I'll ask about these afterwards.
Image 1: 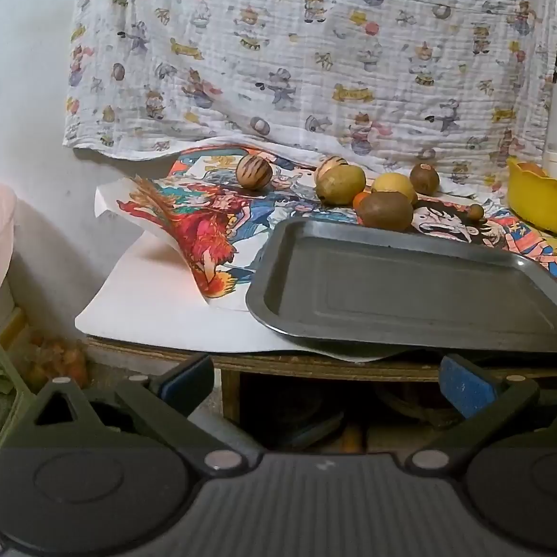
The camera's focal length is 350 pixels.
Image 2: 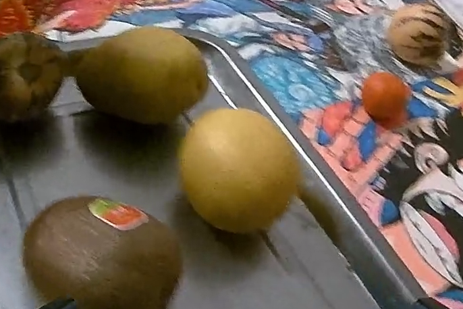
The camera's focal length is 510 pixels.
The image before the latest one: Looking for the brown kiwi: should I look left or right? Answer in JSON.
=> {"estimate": "right"}
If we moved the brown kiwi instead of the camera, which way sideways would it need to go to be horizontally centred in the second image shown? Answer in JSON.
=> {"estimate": "right"}
